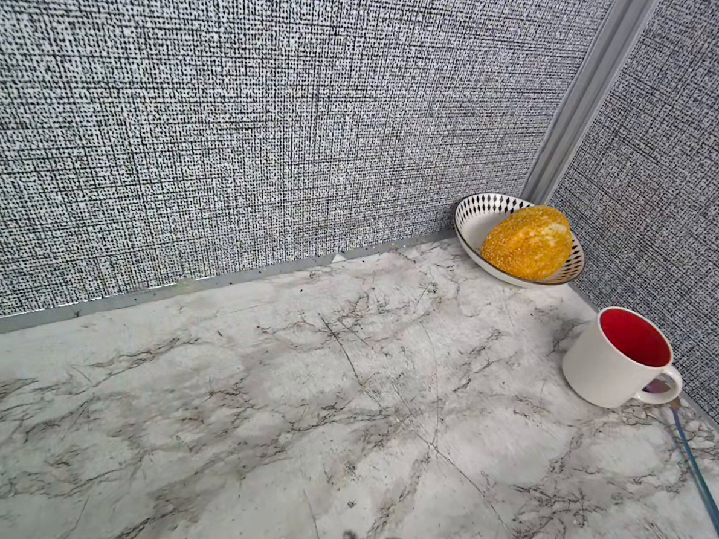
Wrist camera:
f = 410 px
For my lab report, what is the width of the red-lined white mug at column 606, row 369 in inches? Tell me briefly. 5 in
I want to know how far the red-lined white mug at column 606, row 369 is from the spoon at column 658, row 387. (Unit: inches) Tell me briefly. It comes to 3 in.
